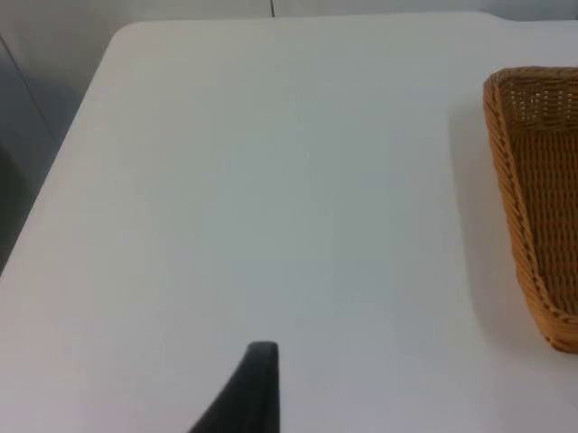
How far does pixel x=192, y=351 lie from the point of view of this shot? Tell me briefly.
Maybe 43.6 centimeters.
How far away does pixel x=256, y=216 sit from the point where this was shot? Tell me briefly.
Approximately 52.1 centimeters.
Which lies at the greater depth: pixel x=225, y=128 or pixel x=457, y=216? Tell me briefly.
That's pixel x=225, y=128.
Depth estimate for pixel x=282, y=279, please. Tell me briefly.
Maybe 47.4 centimeters.
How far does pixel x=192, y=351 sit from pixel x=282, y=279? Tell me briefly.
9.5 centimeters
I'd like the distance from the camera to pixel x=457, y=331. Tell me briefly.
43.3 centimeters, roughly.
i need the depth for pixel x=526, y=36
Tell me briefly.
Maybe 67.8 centimeters.
